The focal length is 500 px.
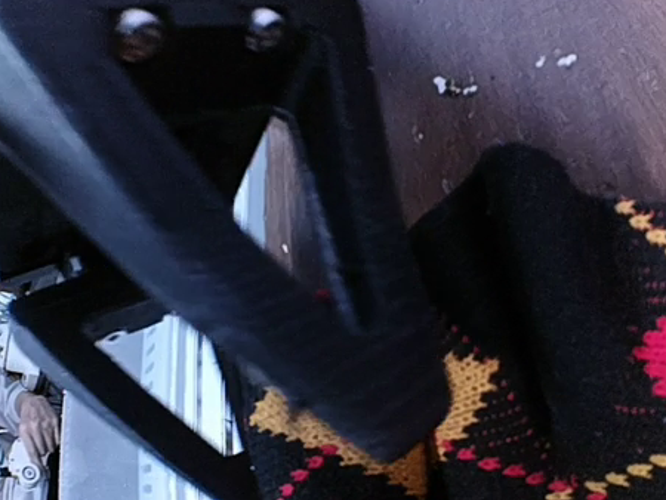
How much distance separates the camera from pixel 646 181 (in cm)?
7.4

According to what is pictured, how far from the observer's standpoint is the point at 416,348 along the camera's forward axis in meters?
0.063

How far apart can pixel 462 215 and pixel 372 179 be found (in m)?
0.023

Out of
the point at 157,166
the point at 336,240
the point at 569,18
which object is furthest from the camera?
the point at 569,18

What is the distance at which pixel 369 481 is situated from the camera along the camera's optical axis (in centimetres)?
7.3

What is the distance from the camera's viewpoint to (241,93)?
7.9 centimetres

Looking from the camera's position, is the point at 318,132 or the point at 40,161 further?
the point at 318,132

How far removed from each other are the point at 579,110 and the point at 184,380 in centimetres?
19.5

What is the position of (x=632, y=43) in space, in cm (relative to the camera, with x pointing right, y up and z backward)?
(5.8, 4.1, -8.1)

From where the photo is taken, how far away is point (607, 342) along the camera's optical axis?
63 mm

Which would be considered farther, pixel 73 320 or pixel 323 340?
pixel 73 320

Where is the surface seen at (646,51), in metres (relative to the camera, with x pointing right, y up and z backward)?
(0.059, 0.039, -0.078)

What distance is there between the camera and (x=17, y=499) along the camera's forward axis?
0.722 meters

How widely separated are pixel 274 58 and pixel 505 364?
61 mm

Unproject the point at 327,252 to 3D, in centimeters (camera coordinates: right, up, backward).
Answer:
(-0.1, 0.0, -7.4)

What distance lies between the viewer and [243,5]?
67mm

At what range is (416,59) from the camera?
136 millimetres

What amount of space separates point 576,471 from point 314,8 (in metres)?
0.081

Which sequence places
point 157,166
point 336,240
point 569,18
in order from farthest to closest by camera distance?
point 569,18
point 336,240
point 157,166

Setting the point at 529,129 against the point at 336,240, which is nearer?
the point at 336,240

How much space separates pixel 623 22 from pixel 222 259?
9.0 cm

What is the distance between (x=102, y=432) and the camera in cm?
34.1

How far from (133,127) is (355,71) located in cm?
3.9
